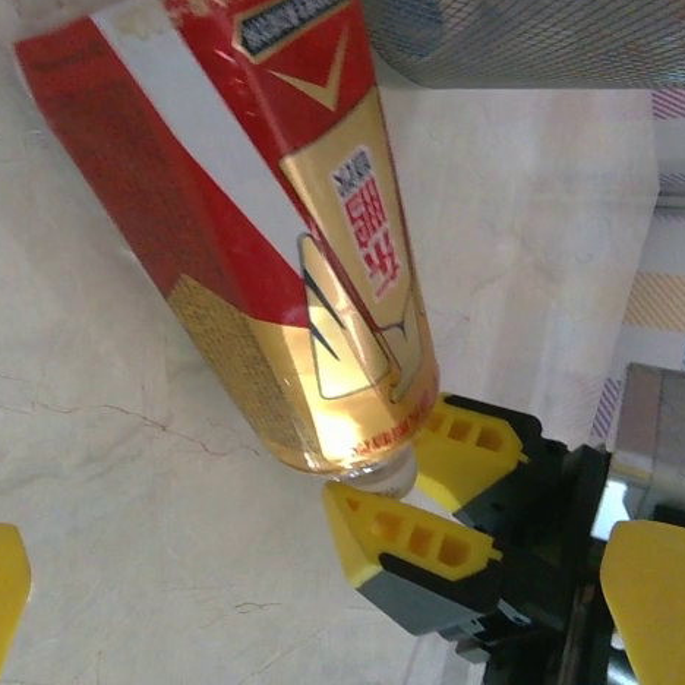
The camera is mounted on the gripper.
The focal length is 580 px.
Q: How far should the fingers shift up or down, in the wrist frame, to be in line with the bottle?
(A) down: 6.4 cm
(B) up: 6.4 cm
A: B
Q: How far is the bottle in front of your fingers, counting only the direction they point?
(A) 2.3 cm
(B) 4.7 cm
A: B
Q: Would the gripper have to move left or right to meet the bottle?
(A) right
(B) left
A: B
